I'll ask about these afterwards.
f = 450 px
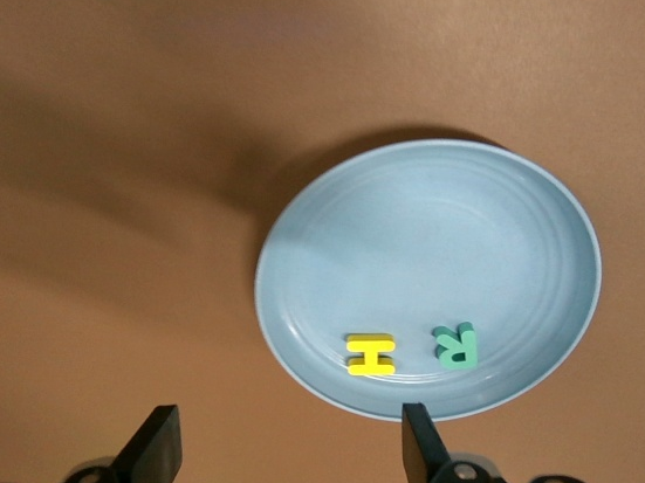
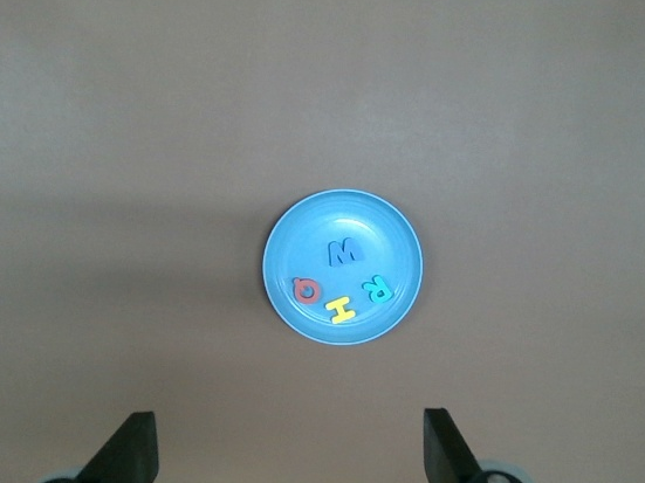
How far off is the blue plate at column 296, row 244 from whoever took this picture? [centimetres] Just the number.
57.0
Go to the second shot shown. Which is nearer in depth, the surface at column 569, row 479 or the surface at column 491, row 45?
surface at column 491, row 45
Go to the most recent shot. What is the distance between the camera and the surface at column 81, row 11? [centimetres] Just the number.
53.3
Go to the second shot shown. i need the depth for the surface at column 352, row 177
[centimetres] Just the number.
56.5
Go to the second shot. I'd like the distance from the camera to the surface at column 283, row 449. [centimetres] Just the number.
61.8
